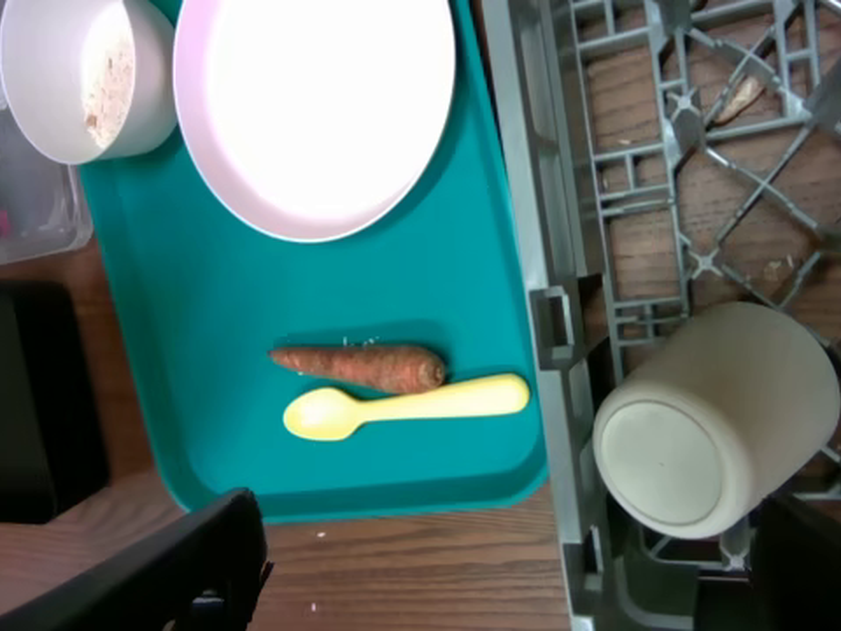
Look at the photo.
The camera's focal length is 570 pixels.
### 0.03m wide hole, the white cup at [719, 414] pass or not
no

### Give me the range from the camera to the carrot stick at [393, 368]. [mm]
Approximately 312mm.

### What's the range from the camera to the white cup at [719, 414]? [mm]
The camera is 172mm from the white cup at [719, 414].

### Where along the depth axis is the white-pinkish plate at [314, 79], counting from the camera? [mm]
Estimated at 329mm.

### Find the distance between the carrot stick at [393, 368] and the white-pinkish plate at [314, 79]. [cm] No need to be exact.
About 17cm, straight-line.

